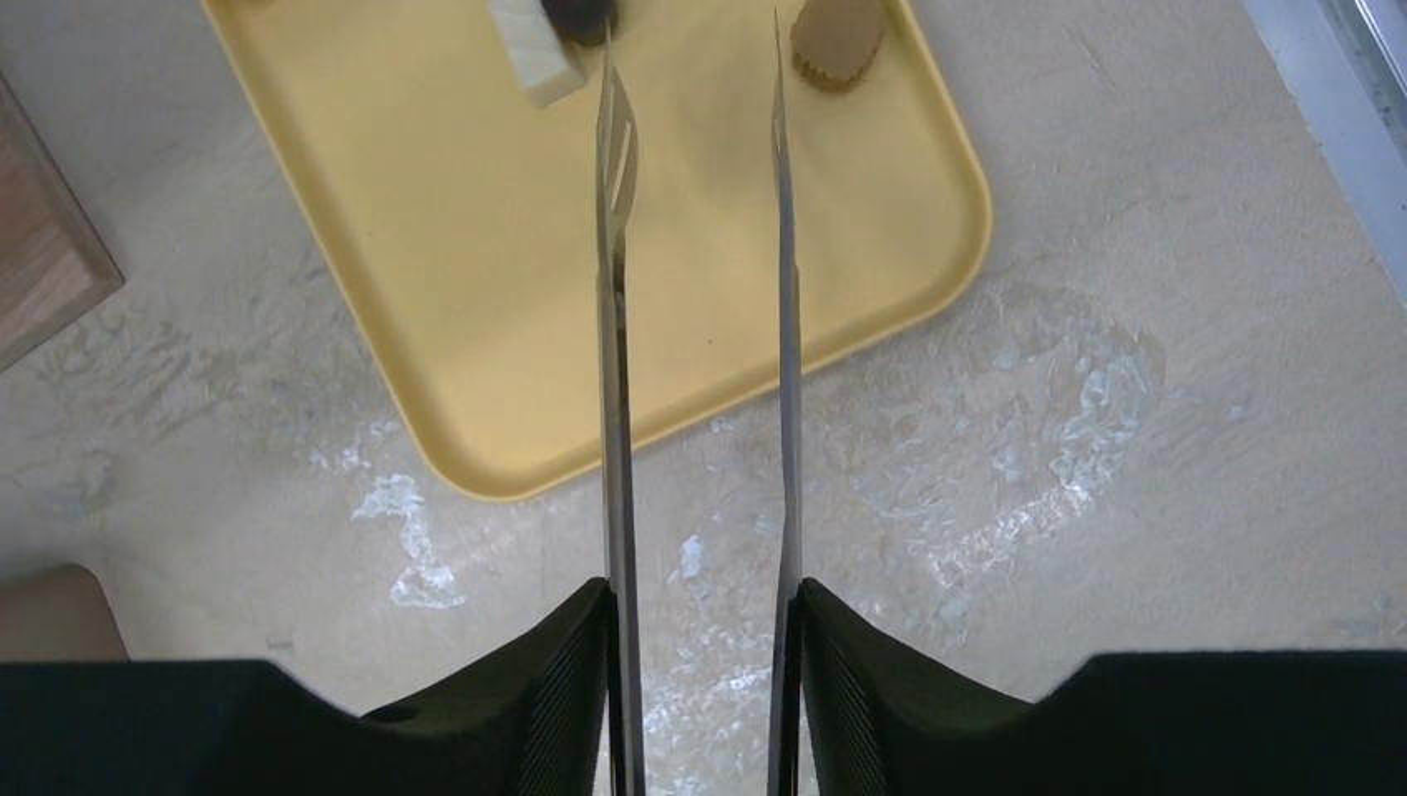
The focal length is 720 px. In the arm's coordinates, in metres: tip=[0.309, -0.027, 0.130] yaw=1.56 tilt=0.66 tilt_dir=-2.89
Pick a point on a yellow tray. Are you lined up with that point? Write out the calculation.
Yellow tray: at (437, 173)
Where the gripper would land if lowered straight down: (770, 472)
Error right in the image ~ -0.124 m
Error up in the image ~ 0.111 m
Image right, in the arm's axes = (cos(yaw), sin(yaw)) = (cos(1.56), sin(1.56)) = (0.011, 1.000)
Image up, in the arm's axes = (-sin(yaw), cos(yaw)) = (-1.000, 0.011)
Move = error right * image right + error up * image up = -0.124 * (0.011, 1.000) + 0.111 * (-1.000, 0.011) = (-0.112, -0.123) m
New position = tip + move = (0.309, -0.027) + (-0.112, -0.123) = (0.197, -0.150) m
Distance to move = sqrt((-0.112)**2 + (-0.123)**2) = 0.166 m
Lined up (within 0.02 m)? 0.166 >= 0.02, so no
